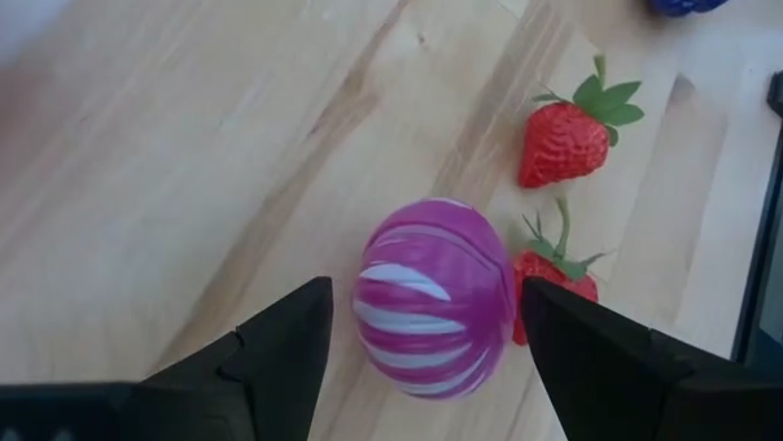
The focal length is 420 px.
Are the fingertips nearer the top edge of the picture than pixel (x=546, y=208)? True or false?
false
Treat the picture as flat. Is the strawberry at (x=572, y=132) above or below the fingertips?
above
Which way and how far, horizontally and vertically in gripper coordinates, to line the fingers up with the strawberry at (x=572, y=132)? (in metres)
0.055 metres right / 0.035 metres up
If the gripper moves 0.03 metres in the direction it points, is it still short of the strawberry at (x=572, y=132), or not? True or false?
true
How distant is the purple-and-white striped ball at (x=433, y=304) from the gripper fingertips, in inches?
0.4 inches
